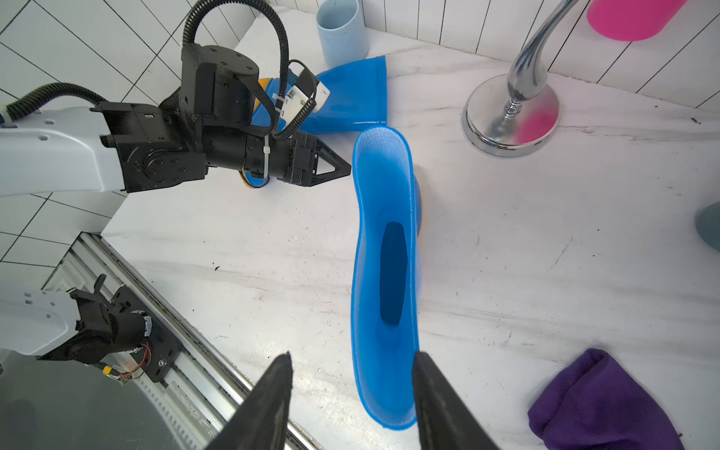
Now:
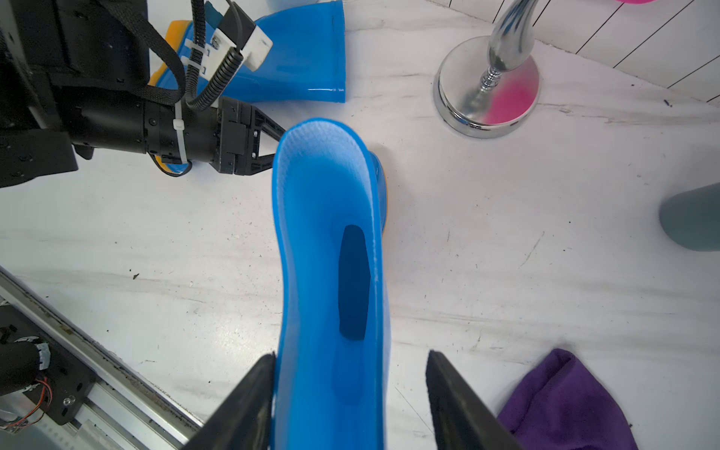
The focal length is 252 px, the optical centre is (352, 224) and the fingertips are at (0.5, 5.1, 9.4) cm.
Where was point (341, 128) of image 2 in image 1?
[393, 131]
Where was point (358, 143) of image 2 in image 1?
[405, 144]
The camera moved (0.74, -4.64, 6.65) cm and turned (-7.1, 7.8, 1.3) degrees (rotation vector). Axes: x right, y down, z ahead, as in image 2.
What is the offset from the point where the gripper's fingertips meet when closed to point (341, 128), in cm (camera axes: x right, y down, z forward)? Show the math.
In image 1: (393, 131)
Lens distortion: small, but non-square pixels can throw off triangulation
Depth by eye: about 10.3 cm
Right of the camera: about -0.4 cm
Down from the camera: about -3.7 cm
Offset = (right, down, depth) - fingertips = (-0.4, -3.7, 10.3) - (0.5, 5.1, 9.4) = (-0.9, -8.8, 0.9) cm
Is that point where the fingertips would close? no
